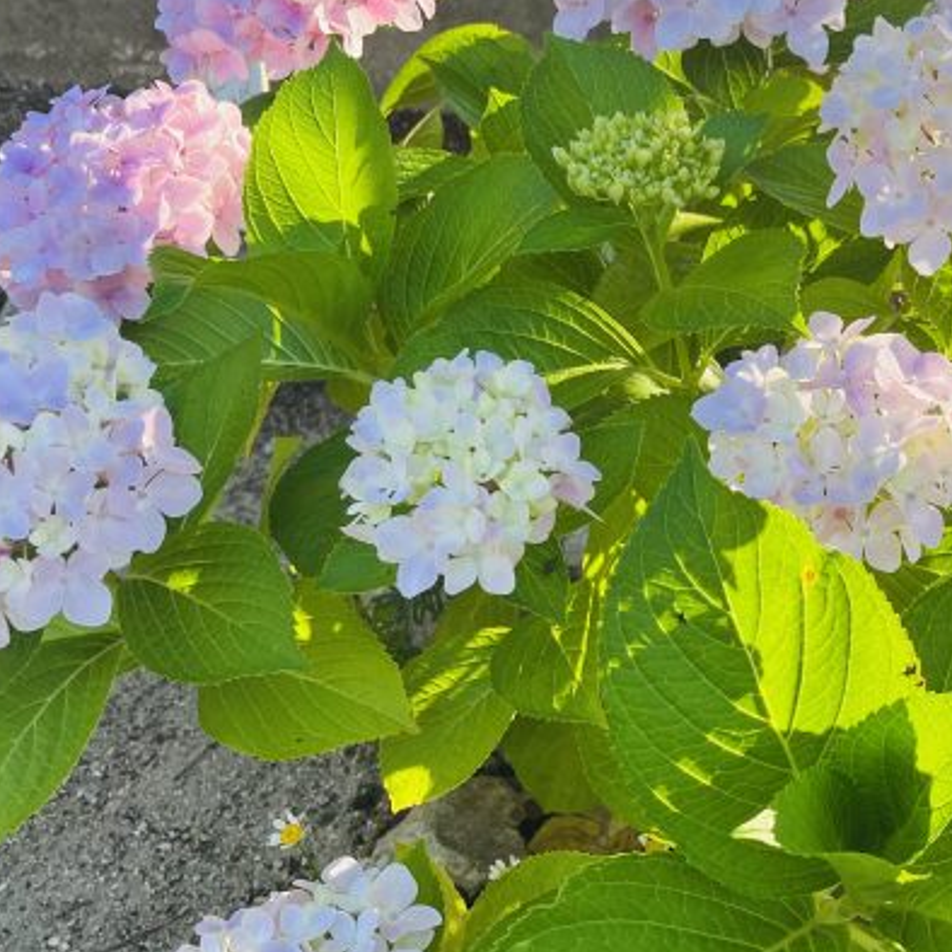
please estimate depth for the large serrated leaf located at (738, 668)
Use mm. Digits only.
874
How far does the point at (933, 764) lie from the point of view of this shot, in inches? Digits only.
33.9
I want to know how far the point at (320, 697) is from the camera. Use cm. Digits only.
102.3
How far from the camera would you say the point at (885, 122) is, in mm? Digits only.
945
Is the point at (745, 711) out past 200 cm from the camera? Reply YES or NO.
NO.
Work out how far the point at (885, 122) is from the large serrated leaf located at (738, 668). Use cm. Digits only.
22.5
